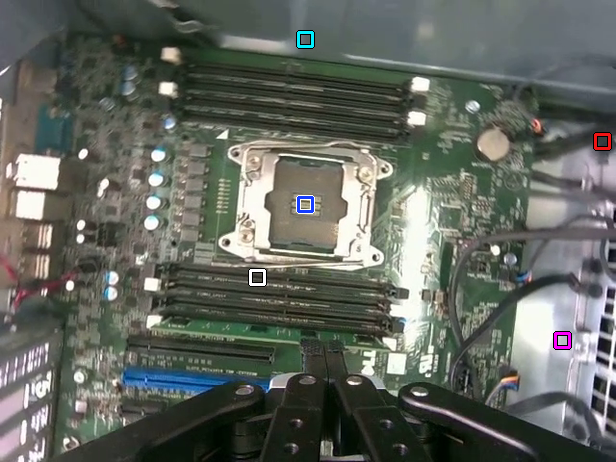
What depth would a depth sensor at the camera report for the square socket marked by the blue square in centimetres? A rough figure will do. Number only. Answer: 24
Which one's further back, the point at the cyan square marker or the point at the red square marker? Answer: point at the red square marker
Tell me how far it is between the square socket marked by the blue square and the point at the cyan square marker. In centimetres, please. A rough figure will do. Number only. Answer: 10
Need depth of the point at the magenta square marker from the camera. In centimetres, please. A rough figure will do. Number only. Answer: 27
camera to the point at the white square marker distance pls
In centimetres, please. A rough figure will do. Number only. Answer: 24
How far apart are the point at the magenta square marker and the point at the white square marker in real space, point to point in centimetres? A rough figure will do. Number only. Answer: 22
